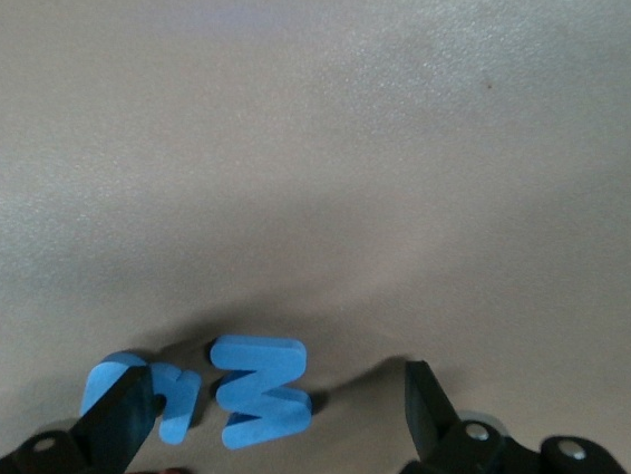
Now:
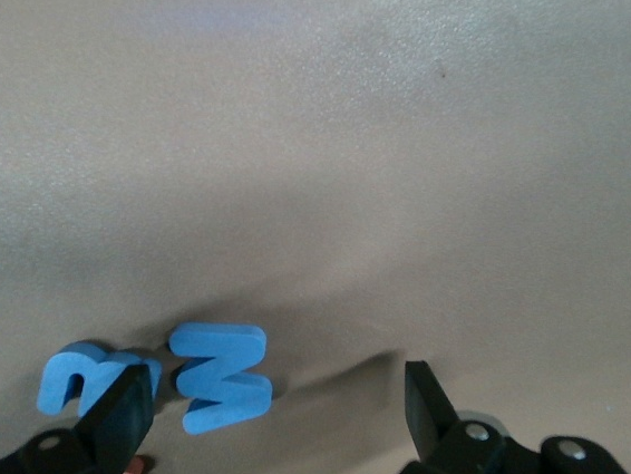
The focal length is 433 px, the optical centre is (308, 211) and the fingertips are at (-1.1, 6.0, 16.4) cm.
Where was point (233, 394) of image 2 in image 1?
[273, 409]
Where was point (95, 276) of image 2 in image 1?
[138, 286]
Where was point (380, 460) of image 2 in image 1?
out of view
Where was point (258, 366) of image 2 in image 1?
[298, 381]
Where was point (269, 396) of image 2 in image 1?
[308, 412]
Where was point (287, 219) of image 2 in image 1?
[328, 231]
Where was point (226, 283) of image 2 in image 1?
[267, 296]
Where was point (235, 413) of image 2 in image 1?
[275, 428]
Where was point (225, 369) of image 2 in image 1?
[265, 383]
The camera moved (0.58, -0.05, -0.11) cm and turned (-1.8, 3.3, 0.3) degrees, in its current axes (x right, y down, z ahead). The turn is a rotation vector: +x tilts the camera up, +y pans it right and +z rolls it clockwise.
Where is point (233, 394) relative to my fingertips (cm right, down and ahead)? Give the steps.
Match in image 1: (273, 409)
Lens distortion: small
Without the rotation = (273, 409) rotated by (1.8, -3.3, -0.3) degrees = (249, 394)
Shift in x = 249 - 233 = 16 px
Pixels from centre = 249 - 308 = -59 px
Depth = (focal length · move right - pixels from centre · move ahead) / shift = (433 · 0.58 - (-59) · (-0.11)) / 16 = (251.14 - 6.49) / 16 = 244.65 / 16 = 15.3 cm
Right of the camera = (x - centre x) · depth / focal length = (233 - 308) · 15.3 / 433 = -2.7 cm
Down from the camera = (y - centre y) · depth / focal length = (394 - 211) · 15.3 / 433 = 6.5 cm
From the fingertips = (right, down, depth) - fingertips = (-2.7, 6.5, 15.3) - (-1.1, 6.0, 16.4) = (-1.6, 0.5, -1.1) cm
Between the fingers? yes
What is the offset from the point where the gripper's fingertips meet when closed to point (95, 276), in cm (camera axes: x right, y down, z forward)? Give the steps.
Match in image 1: (138, 286)
Lens distortion: small
Without the rotation = (138, 286) rotated by (1.8, -3.3, -0.3) degrees = (110, 275)
Shift in x = 110 - 95 = 15 px
Pixels from centre = 110 - 308 = -198 px
Depth = (focal length · move right - pixels from centre · move ahead) / shift = (433 · 0.58 - (-198) · (-0.11)) / 15 = (251.14 - 21.78) / 15 = 229.36 / 15 = 15.3 cm
Right of the camera = (x - centre x) · depth / focal length = (95 - 308) · 15.3 / 433 = -7.5 cm
Down from the camera = (y - centre y) · depth / focal length = (276 - 211) · 15.3 / 433 = 2.3 cm
From the fingertips = (right, down, depth) - fingertips = (-7.5, 2.3, 15.3) - (-1.1, 6.0, 16.4) = (-6.4, -3.7, -1.1) cm
Between the fingers? no
